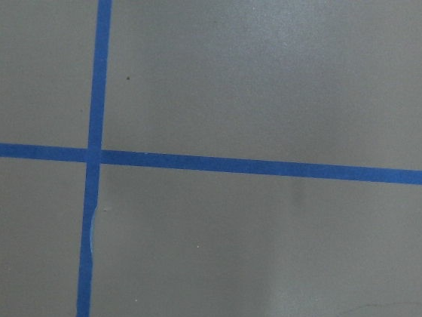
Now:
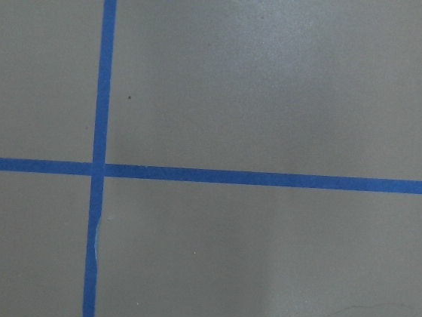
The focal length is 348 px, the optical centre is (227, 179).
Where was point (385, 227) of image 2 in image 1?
[401, 221]
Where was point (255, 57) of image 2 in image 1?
[265, 36]
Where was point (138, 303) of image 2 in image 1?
[136, 300]
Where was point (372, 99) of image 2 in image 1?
[390, 83]
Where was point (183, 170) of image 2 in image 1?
[186, 158]
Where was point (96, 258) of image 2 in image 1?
[91, 251]
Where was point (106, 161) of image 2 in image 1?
[103, 147]
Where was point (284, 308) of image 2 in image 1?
[292, 306]
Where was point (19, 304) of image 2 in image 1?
[9, 300]
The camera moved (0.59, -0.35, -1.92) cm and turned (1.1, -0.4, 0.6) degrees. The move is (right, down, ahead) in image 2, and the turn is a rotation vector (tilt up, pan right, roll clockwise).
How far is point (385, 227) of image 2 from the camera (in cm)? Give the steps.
Match in image 1: (401, 221)
Lens distortion: small
Corrected for the turn = (401, 221) rotated by (-1.1, 0.4, -0.6) degrees = (405, 226)
Shift in x = 405 − 385 = 20 px
Pixels from centre = 405 − 227 = 178 px
Depth = (focal length × move right − pixels from centre × move ahead) ÷ shift = (348 × 0.59 − 178 × (-1.92)) ÷ 20 = (205.32 − (-341.76)) ÷ 20 = 547.08 ÷ 20 = 27.4 cm
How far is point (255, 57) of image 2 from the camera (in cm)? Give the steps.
Match in image 1: (265, 36)
Lens distortion: small
Corrected for the turn = (265, 36) rotated by (-1.1, 0.4, -0.6) degrees = (266, 43)
Shift in y = 43 − 57 = -14 px
Pixels from centre = 43 − 179 = -136 px
Depth = (focal length × move down − pixels from centre × move ahead) ÷ shift = (348 × (-0.35) − (-136) × (-1.92)) ÷ (-14) = (-121.8 − 261.12) ÷ (-14) = -382.92 ÷ (-14) = 27.4 cm
